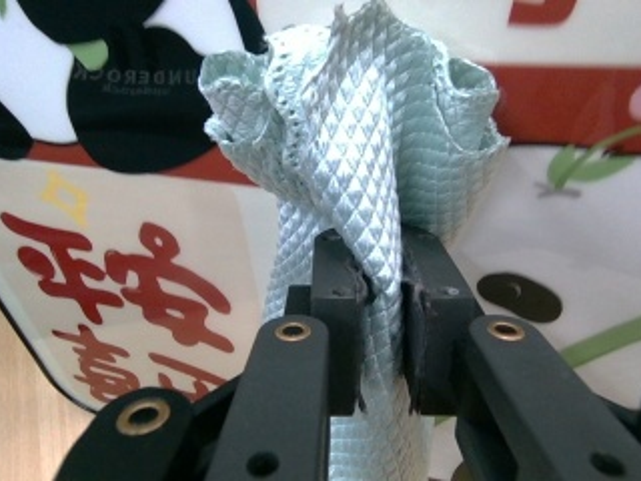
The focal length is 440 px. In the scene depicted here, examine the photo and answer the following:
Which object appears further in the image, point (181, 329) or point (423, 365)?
point (181, 329)

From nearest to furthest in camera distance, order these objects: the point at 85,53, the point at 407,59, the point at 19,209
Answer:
the point at 407,59 < the point at 85,53 < the point at 19,209

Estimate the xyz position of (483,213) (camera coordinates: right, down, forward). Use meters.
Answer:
(0.036, -0.006, 0.095)

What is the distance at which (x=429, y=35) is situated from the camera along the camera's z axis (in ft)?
0.231

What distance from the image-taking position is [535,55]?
7.9 cm

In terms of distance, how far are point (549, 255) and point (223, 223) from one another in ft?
0.283

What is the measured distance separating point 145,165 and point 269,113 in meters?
0.062

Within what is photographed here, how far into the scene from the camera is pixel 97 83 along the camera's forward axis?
0.115 meters

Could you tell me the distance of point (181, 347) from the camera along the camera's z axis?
17.0cm

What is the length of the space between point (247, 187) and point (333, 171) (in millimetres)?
43

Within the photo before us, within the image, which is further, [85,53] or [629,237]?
[85,53]

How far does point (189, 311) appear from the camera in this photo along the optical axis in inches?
6.13

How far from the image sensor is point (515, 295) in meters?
0.109

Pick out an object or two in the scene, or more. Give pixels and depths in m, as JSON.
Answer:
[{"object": "bunched pale-green cloth", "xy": [365, 131], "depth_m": 0.077}]

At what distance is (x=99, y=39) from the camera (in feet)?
0.353

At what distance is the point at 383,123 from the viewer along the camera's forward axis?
0.077m

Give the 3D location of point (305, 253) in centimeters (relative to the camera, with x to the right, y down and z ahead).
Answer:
(-0.3, 0.3, 9.4)
